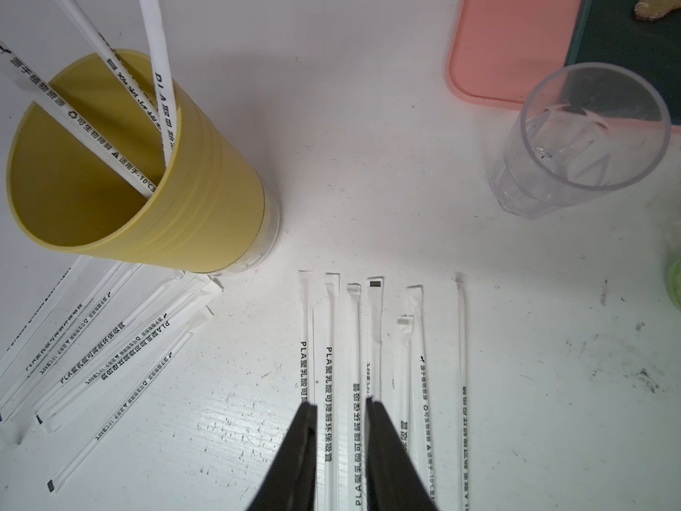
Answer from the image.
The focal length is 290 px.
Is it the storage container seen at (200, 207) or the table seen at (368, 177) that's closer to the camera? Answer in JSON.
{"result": "storage container"}
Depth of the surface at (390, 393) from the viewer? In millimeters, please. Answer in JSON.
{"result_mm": 259}
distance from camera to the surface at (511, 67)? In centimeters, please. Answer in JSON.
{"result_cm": 28.9}
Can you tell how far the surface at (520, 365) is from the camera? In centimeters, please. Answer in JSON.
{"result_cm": 24.7}
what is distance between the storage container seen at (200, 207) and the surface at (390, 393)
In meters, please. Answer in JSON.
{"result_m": 0.211}
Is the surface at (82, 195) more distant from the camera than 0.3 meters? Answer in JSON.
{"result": false}
